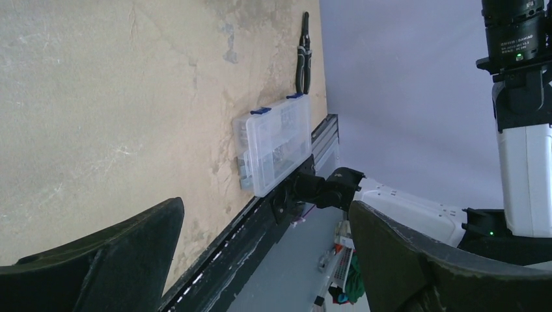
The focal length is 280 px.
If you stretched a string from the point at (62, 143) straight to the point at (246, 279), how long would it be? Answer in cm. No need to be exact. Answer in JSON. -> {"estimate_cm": 39}
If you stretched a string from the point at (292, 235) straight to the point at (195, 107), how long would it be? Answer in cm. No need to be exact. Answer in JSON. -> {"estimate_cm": 43}
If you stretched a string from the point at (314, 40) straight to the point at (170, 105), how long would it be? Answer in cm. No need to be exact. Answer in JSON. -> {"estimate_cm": 44}
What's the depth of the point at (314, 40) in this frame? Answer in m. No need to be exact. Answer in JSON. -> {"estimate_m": 0.66}
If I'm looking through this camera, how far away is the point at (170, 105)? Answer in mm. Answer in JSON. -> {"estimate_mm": 338}
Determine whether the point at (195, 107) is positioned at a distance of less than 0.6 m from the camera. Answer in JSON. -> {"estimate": true}
